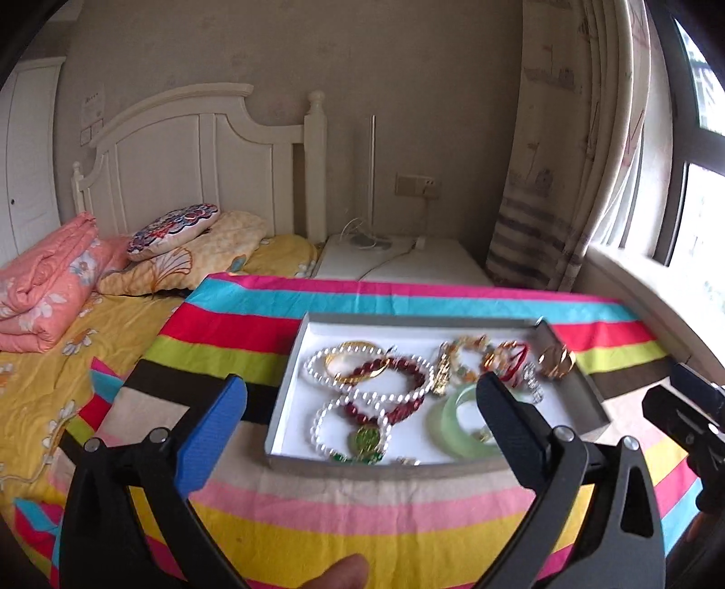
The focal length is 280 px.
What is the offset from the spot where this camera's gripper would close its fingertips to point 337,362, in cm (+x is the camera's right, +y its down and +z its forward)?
(-2.3, 2.9, 14.0)

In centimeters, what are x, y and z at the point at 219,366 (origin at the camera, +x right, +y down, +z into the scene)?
(-14.8, 7.2, 26.0)

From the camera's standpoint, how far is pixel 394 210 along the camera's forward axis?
3.397 ft

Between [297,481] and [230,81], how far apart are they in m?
1.242

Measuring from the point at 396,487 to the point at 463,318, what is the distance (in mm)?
197

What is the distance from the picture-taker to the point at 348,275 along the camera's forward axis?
2.511 ft

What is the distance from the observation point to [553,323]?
0.342 m

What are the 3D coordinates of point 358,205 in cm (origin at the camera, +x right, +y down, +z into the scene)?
(-1.1, -35.7, 102.7)

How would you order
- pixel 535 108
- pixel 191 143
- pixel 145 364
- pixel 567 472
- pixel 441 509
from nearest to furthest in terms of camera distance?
pixel 567 472 → pixel 441 509 → pixel 145 364 → pixel 535 108 → pixel 191 143

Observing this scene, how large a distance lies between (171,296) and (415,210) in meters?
0.908

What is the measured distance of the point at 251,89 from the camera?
2.547 feet

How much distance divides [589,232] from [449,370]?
1.747ft

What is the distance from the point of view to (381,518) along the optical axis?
0.470 ft

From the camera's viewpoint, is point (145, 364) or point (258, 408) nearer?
point (258, 408)

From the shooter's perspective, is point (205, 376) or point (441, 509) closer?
point (441, 509)

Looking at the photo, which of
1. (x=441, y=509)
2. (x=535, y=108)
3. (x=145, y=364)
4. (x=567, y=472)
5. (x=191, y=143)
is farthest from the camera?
(x=191, y=143)

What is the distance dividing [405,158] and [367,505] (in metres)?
1.036

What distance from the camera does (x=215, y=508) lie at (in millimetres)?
135

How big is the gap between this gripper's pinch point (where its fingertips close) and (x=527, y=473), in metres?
0.088

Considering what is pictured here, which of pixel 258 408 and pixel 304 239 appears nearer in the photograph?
pixel 258 408

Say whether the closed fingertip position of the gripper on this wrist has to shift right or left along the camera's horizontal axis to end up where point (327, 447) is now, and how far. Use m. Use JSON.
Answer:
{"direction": "left", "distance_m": 0.025}

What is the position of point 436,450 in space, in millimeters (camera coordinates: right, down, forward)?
(59, 119, 189)

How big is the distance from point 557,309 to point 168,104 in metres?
1.448

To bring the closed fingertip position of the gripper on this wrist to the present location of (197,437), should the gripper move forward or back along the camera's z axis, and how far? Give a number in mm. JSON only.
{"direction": "back", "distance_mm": 65}

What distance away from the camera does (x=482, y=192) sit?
3.222 feet

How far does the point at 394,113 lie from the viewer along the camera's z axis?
845 millimetres

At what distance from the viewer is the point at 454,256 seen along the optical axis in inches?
36.39
